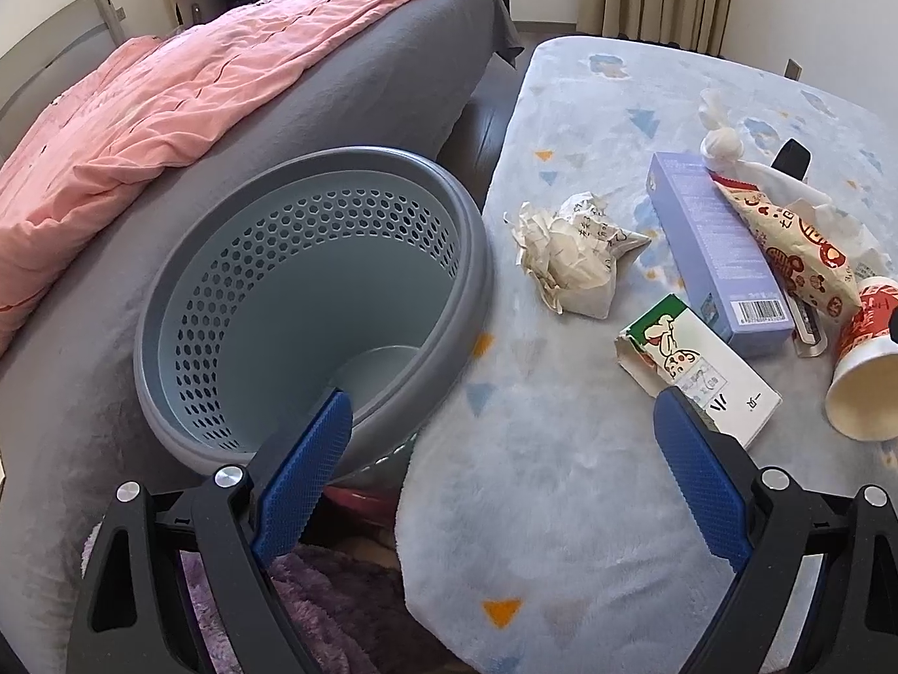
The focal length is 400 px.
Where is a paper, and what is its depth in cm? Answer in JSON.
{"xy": [571, 249], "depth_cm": 19.9}
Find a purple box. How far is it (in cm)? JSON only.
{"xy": [731, 284], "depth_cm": 18.6}
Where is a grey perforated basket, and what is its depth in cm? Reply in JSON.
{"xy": [346, 269], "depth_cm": 38.1}
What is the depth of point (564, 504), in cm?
15.7
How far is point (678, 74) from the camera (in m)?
0.420
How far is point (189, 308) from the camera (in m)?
0.255
